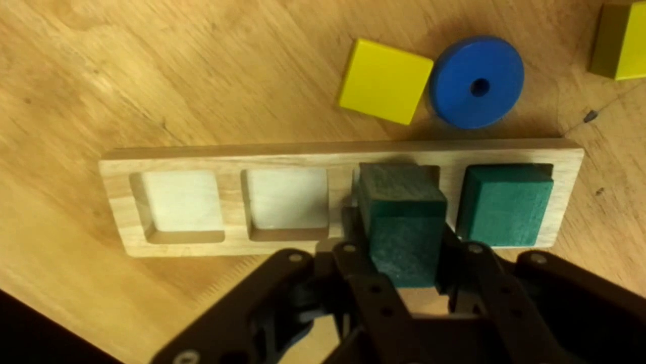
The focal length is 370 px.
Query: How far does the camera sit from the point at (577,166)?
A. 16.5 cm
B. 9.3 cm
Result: A
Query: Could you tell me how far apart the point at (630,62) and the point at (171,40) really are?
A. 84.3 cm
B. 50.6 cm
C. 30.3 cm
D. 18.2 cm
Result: D
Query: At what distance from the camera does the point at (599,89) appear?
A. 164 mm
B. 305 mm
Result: A
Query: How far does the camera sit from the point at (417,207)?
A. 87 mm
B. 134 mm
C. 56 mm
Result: B
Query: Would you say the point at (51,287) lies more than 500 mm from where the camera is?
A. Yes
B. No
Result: B
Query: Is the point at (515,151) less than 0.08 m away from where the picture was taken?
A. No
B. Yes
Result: A
